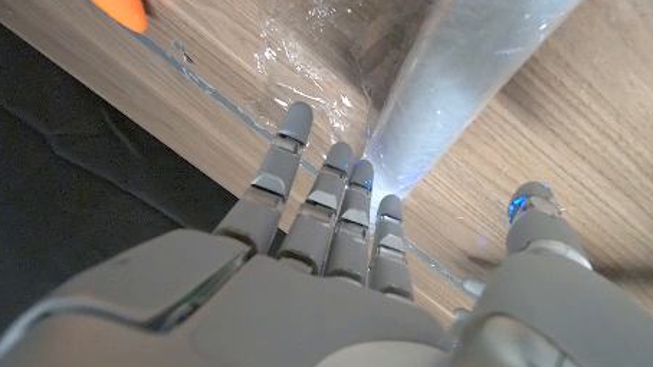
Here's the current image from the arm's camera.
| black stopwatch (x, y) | black stopwatch not found |
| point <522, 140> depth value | 6.9 inches |
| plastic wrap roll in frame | yes |
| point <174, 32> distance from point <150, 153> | 13.2 inches |
